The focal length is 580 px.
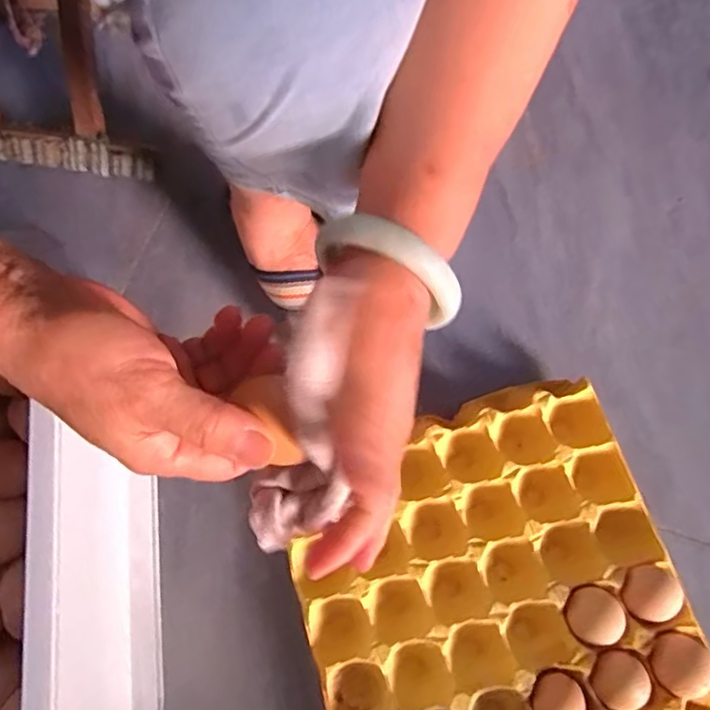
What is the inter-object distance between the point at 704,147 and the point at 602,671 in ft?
1.745

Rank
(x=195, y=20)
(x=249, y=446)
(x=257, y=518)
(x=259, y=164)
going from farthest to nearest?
(x=259, y=164)
(x=257, y=518)
(x=249, y=446)
(x=195, y=20)

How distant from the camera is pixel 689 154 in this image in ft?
2.064

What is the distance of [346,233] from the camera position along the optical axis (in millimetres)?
265

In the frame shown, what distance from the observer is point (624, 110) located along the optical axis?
25.31 inches

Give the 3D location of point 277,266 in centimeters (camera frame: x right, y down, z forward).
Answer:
(-6.8, -7.5, 50.1)

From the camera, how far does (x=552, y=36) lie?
0.278 m

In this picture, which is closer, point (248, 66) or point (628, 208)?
point (248, 66)

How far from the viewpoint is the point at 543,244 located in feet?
1.858

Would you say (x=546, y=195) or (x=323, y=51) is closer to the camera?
(x=323, y=51)

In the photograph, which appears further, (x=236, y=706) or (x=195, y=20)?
(x=236, y=706)

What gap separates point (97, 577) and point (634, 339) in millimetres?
507

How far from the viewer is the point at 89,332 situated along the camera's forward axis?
0.745ft

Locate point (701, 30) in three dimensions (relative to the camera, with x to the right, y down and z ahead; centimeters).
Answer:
(38.8, -36.3, 68.1)

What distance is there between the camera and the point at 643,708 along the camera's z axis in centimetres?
41.6

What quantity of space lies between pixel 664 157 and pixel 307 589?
560mm

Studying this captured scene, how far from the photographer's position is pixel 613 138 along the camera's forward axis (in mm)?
626

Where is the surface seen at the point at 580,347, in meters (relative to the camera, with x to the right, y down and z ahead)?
(0.204, -0.005, 0.533)

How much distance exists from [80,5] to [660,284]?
0.603 m

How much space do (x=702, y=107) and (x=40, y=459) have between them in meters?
0.726

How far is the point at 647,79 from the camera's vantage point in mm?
663

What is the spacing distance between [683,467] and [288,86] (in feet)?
1.558

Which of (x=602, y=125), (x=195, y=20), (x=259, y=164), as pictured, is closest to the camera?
(x=195, y=20)
